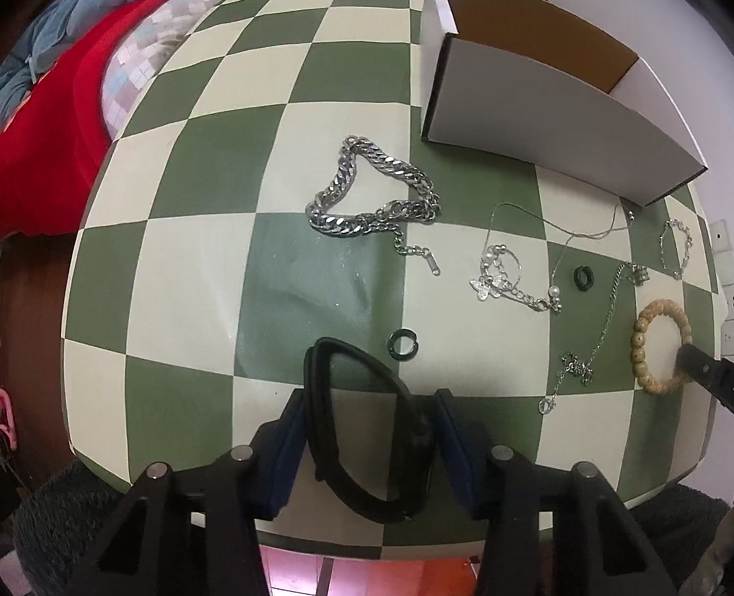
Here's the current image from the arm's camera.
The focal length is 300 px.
- what depth is pixel (322, 278) at
- approximately 13.4 centimeters
- Measure pixel (592, 412) to pixel (291, 125), straight line.
- approximately 23.6 centimeters
- Based on this photo, what's the distance between pixel (443, 420) and pixel (448, 544)?
- approximately 8.5 centimeters
- From where this photo was taken, how far away is pixel (448, 544)?
- approximately 11.0 centimeters
- How far away does pixel (275, 133) sit from the point where this was shot?
- approximately 15.0 centimeters
- Calculate the distance from pixel (322, 278) to pixel (275, 133).
- approximately 9.4 centimeters
- Pixel (393, 379) is it farther from camera than pixel (291, 125)? Yes or no?
- no
